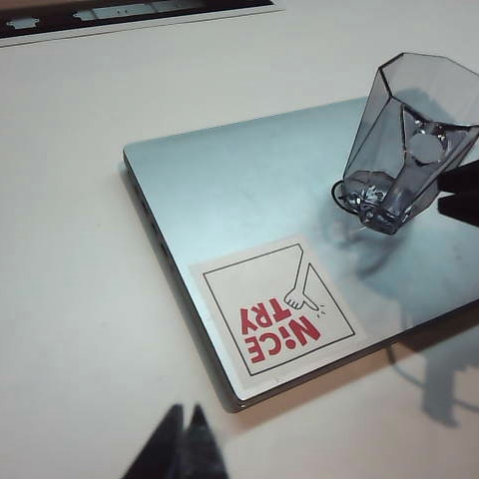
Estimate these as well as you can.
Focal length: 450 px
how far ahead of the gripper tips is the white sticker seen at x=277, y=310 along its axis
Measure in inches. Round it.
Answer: Approx. 7 in.
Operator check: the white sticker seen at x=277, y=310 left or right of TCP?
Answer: My answer: right.
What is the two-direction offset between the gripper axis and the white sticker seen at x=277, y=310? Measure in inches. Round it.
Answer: Move 2 in right and 4 in down.
